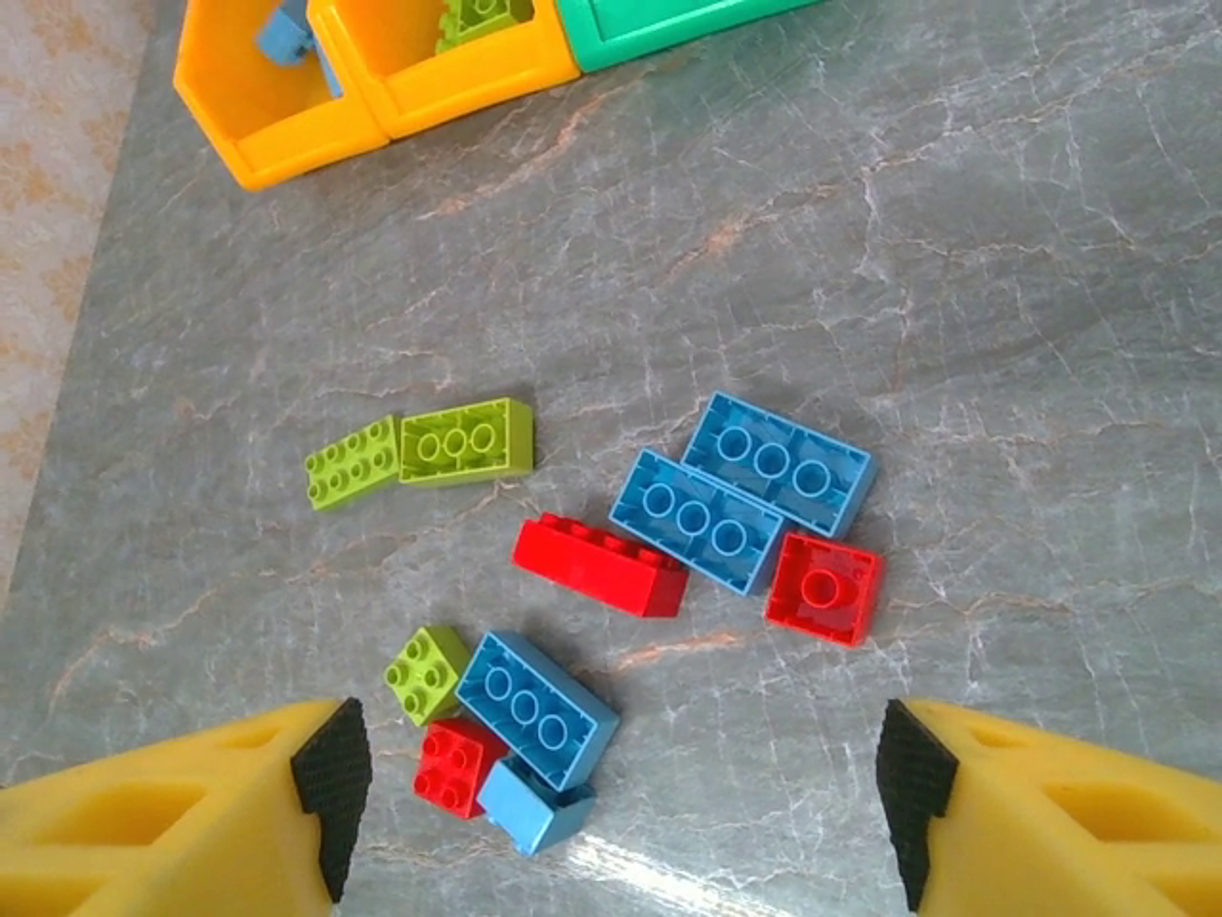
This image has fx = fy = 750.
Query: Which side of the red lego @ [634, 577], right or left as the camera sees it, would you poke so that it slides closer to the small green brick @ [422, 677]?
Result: Right.
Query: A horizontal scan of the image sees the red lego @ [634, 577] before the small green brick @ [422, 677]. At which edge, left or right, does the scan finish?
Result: Left.
